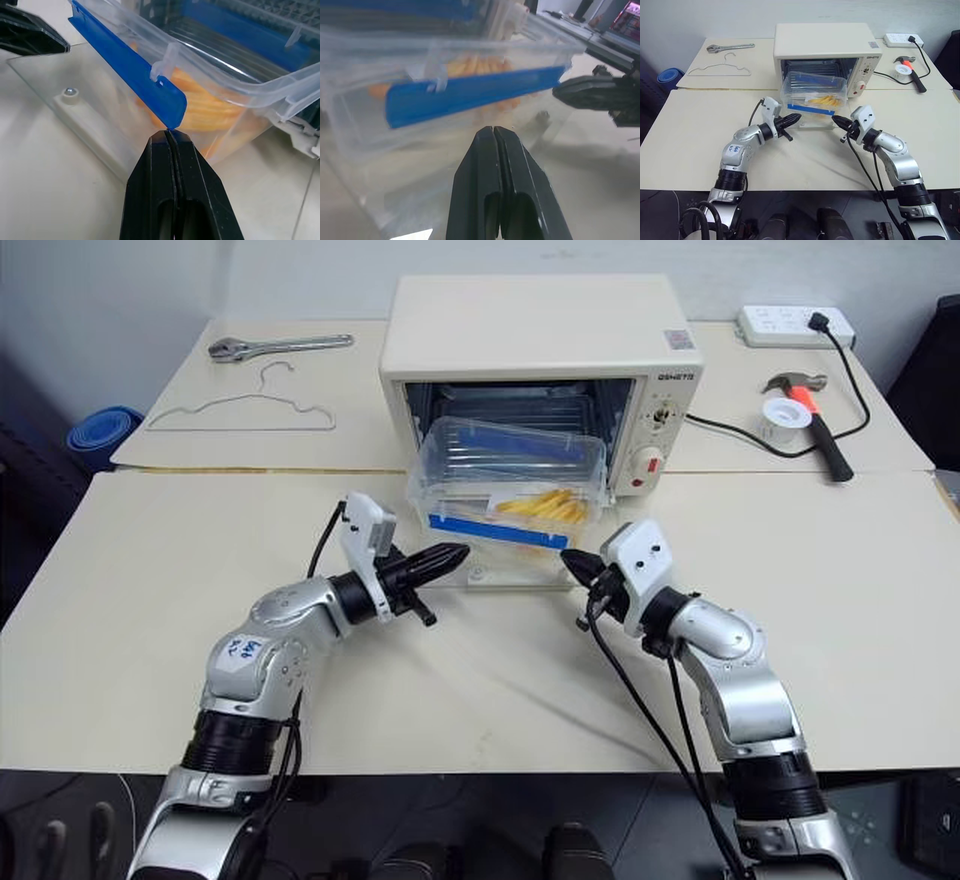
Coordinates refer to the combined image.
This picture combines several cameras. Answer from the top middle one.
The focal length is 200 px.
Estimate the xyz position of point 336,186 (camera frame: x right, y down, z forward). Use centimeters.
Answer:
(-9.8, 4.5, 13.3)

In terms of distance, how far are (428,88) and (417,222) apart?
0.090m

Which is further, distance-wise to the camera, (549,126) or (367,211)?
(549,126)

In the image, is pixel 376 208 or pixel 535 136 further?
pixel 535 136

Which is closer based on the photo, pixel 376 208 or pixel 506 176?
pixel 506 176

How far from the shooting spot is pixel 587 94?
0.602 feet

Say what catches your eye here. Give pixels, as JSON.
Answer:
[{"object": "blue clip", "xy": [469, 90]}]

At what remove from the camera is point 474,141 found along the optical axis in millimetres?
78

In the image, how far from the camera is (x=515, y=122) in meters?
0.234

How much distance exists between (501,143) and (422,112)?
5.7 centimetres

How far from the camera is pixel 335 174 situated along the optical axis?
138 millimetres

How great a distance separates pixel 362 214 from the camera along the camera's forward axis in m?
0.125

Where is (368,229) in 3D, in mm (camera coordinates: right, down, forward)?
(-69, 67, 120)

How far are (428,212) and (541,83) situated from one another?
144 millimetres

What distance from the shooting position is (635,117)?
190 mm

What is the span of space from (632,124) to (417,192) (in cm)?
21.2

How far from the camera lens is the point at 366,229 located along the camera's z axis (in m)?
0.120

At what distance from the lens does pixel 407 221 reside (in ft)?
0.424
